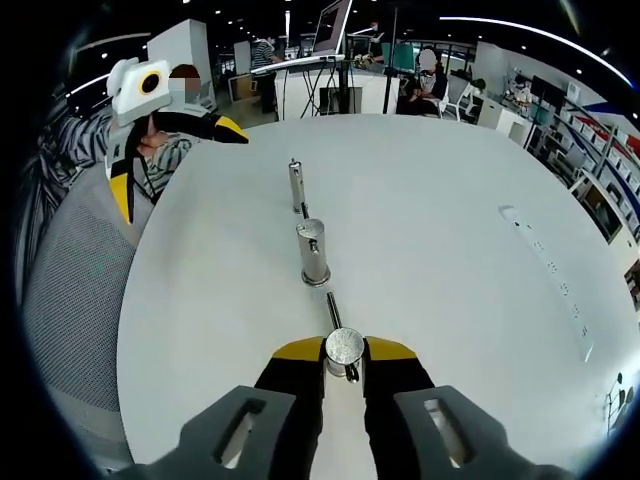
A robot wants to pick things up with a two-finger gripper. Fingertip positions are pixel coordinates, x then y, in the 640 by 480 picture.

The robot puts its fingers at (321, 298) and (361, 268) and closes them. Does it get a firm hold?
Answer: No

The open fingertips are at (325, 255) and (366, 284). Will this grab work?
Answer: No

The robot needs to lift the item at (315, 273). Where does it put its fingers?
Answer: [[290, 258], [336, 252]]

